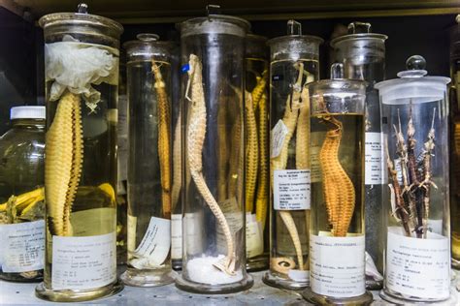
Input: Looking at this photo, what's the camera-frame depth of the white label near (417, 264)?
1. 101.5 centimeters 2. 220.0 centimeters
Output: 1
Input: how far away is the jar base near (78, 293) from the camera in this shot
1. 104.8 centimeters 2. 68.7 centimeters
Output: 1
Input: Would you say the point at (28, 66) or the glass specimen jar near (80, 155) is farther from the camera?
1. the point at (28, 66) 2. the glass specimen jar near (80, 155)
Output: 1
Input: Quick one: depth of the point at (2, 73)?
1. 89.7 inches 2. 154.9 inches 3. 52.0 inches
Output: 3
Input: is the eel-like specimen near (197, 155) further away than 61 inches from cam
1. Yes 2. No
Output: 2
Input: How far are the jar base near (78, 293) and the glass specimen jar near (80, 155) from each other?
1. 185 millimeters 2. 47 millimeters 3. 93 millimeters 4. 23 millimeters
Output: 1
